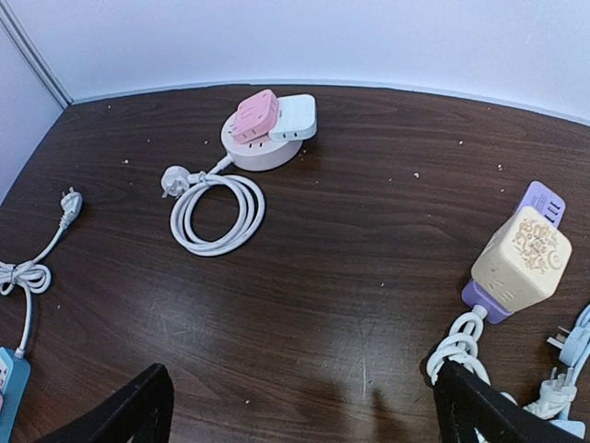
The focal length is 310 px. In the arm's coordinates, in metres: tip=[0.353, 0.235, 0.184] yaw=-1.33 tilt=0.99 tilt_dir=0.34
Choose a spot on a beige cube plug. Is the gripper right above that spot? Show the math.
Beige cube plug: pixel (519, 268)
Spot straight below the gripper: (336, 393)
Offset right in the picture ≈ 0.138 m
Offset up in the picture ≈ 0.063 m
Picture right, in the arm's axes = (cos(yaw), sin(yaw)) = (cos(-1.33), sin(-1.33)) = (0.238, -0.971)
Picture up, in the arm's axes = (-sin(yaw), cos(yaw)) = (0.971, 0.238)
Move = offset right × picture right + offset up × picture up = 0.138 × (0.238, -0.971) + 0.063 × (0.971, 0.238) = (0.094, -0.119) m
Goal = tip + move = (0.353, 0.235) + (0.094, -0.119) = (0.447, 0.116) m
Distance to move = √(0.094² + (-0.119)²) = 0.152 m
Lined up (within 0.02 m)? 0.152 ≥ 0.02, so no
